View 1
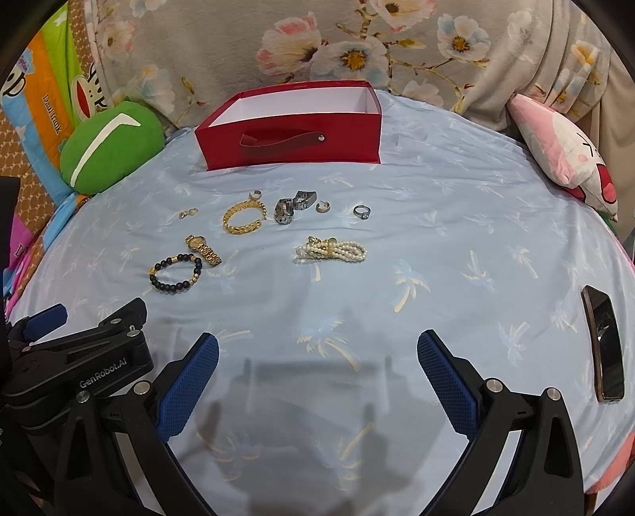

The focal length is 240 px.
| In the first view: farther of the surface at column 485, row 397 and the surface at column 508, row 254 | the surface at column 508, row 254 |
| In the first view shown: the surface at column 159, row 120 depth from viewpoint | 0.561m |
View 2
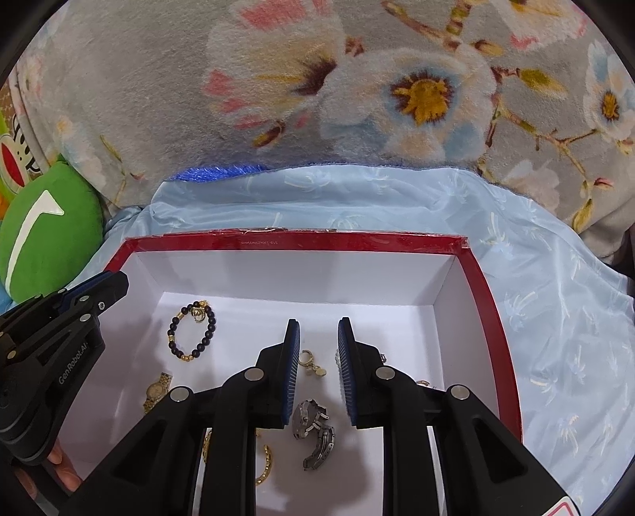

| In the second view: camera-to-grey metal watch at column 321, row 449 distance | 0.143m |
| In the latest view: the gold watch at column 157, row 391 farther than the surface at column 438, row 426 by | 0.113m |
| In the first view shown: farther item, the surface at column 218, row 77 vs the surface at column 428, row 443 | the surface at column 218, row 77 |
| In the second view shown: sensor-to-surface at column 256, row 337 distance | 0.220m |
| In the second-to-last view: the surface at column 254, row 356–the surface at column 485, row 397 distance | 0.164m |
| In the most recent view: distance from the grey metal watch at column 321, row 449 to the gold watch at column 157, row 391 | 0.159m |
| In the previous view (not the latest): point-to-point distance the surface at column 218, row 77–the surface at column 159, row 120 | 0.244m |
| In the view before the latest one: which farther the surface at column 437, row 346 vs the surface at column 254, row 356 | the surface at column 254, row 356 |
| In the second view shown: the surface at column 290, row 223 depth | 0.287m |
